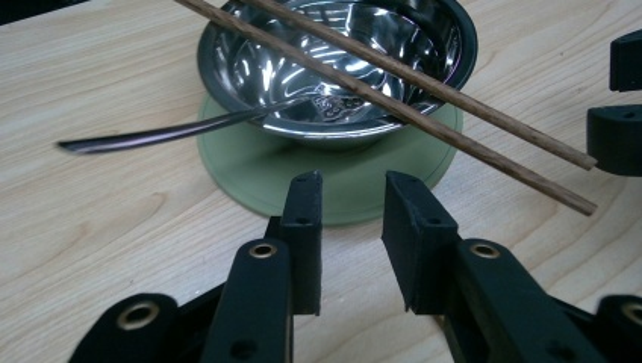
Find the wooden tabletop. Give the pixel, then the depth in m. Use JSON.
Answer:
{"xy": [91, 227], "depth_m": 0.173}

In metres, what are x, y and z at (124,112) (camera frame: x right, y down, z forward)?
(-0.131, -0.046, 0.217)

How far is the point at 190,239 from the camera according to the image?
0.17m

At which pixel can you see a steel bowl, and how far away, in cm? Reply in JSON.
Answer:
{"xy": [424, 46], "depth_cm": 18.3}

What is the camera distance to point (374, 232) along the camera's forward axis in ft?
0.53

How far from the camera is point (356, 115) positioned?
7.50 inches

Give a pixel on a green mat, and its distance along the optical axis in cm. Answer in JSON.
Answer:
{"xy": [333, 177], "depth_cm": 17.5}

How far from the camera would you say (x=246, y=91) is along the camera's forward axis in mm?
176

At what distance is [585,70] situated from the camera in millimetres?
212

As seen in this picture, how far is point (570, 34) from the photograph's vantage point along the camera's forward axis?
0.23 m

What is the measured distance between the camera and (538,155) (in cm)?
18.0

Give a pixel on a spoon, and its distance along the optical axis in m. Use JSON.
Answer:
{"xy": [167, 135], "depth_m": 0.099}

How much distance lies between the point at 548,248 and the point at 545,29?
0.572 ft

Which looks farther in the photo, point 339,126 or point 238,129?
point 238,129

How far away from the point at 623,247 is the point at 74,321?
253 millimetres

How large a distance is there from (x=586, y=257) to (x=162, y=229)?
0.20 meters

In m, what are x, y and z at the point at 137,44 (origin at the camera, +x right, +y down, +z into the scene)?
(-0.145, -0.108, 0.257)

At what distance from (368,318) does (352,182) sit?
0.07 metres

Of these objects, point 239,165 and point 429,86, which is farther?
point 239,165

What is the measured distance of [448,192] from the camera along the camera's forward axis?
6.74 inches

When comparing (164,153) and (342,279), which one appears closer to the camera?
(342,279)
